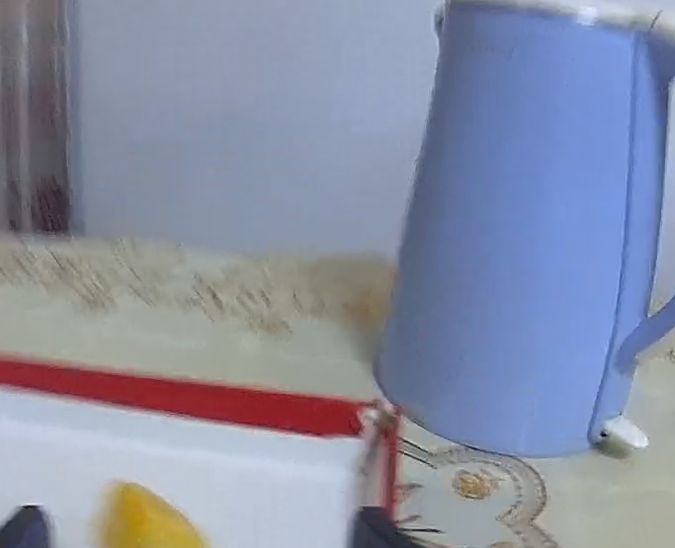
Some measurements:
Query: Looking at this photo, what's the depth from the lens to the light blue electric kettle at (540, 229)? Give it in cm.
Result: Depth: 35.5 centimeters.
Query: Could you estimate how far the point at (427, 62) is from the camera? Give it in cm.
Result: The depth is 101.0 centimeters.
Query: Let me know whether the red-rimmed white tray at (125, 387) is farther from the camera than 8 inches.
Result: yes
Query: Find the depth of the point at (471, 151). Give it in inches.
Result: 14.4 inches or so.
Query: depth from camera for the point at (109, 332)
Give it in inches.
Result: About 18.1 inches.
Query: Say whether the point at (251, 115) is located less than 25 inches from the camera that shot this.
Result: no
